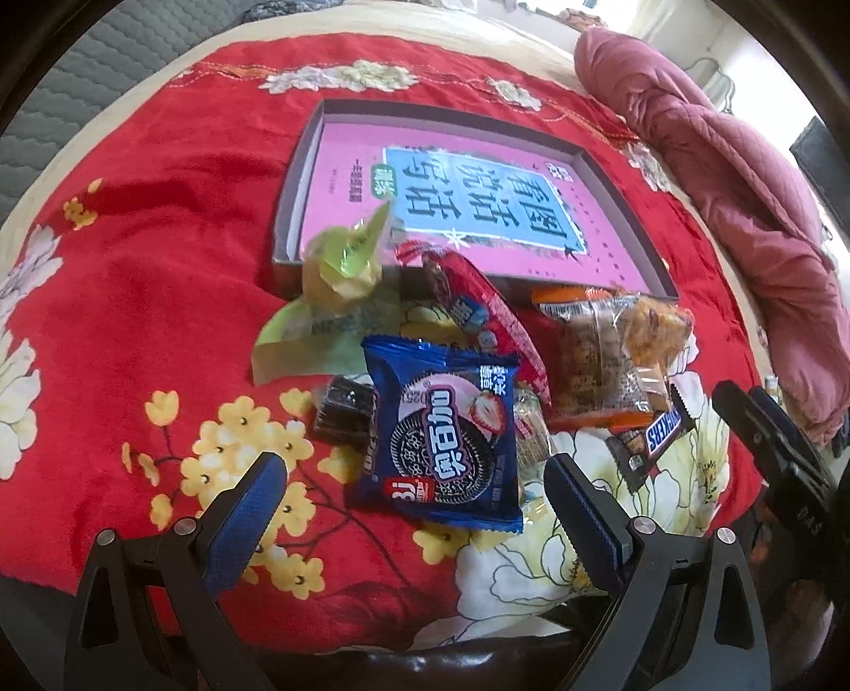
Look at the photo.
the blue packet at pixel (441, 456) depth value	12 centimetres
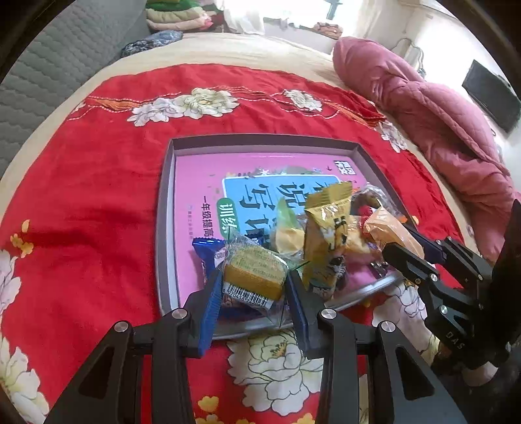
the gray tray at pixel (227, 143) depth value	25 centimetres
